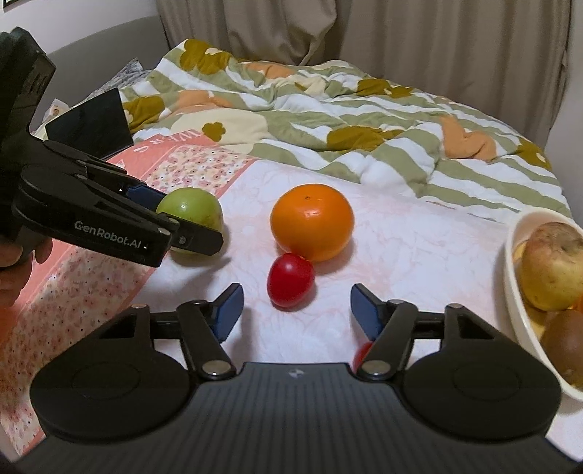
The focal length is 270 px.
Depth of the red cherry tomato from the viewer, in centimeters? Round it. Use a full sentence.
From where the picture was taken, the red cherry tomato is about 17 centimetres away.
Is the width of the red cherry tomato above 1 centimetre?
yes
